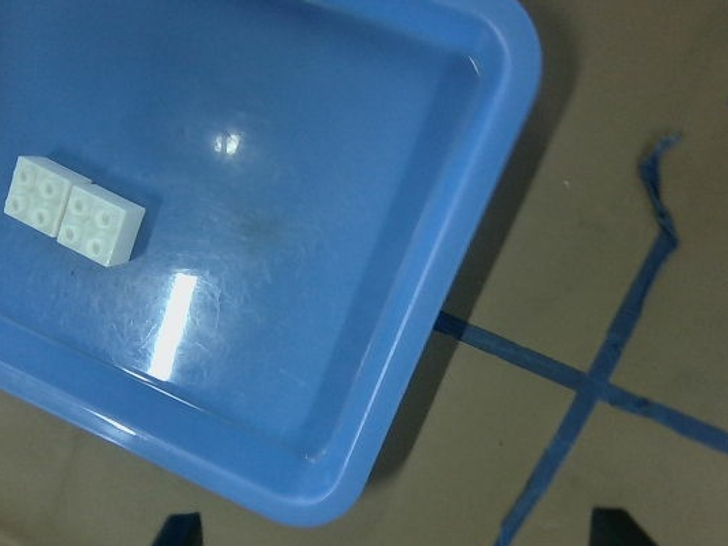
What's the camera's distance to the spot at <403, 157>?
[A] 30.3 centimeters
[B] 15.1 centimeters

[A] 30.3 centimeters

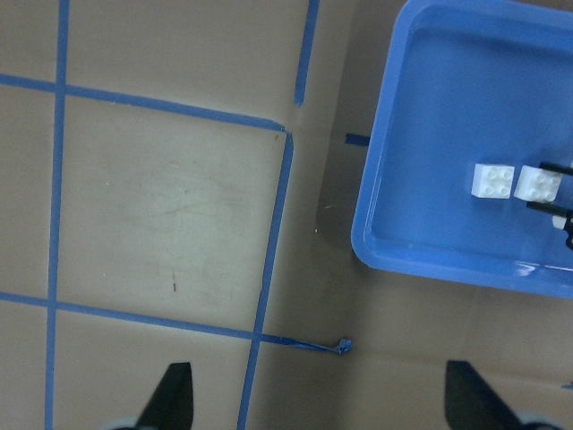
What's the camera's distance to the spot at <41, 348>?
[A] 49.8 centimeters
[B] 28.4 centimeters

[A] 49.8 centimeters

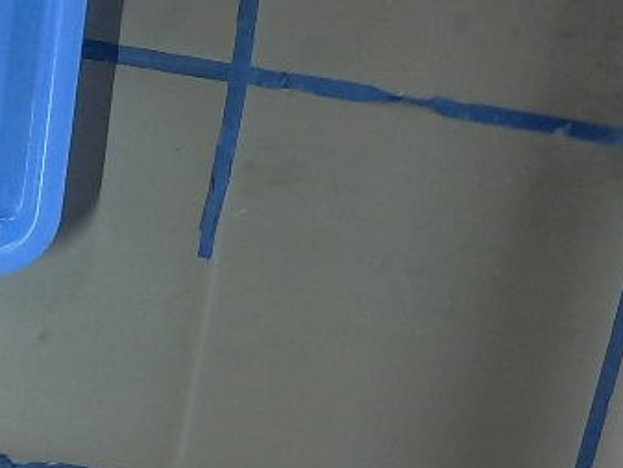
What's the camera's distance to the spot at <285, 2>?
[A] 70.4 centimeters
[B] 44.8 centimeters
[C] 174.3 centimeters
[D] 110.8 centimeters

[B] 44.8 centimeters

